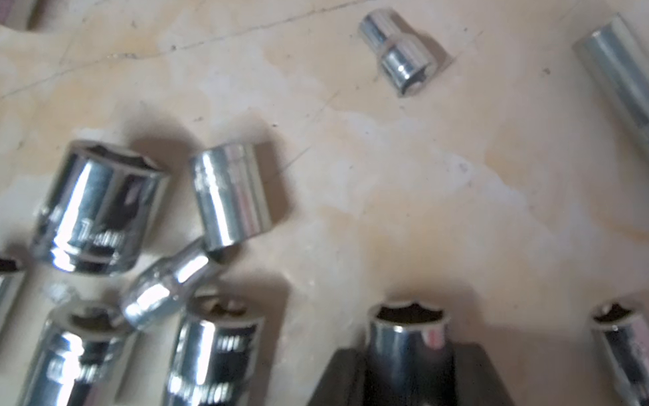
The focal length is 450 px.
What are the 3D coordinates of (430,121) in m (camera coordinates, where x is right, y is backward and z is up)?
(0.025, -0.101, 0.018)

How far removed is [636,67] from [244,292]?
9.9cm

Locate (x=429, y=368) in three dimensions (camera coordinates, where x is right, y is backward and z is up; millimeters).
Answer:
(21, -88, -29)

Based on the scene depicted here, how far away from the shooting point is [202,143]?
0.362ft

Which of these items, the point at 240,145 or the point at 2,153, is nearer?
the point at 240,145

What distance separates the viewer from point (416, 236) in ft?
0.338

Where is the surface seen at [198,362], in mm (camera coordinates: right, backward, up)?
(-23, -97, -28)

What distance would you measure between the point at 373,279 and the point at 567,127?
0.183 feet

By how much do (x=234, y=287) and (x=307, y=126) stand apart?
0.038m

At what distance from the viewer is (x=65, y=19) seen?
0.115 meters

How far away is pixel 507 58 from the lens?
0.317ft

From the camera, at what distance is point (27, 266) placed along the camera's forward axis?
11.9cm

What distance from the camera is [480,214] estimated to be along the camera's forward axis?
0.328 ft

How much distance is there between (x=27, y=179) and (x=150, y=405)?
56 millimetres

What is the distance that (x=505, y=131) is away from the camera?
9.8 centimetres

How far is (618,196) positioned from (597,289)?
20 millimetres

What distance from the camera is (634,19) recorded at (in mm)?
91

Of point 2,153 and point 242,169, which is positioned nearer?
point 242,169

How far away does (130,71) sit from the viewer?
11.2 centimetres
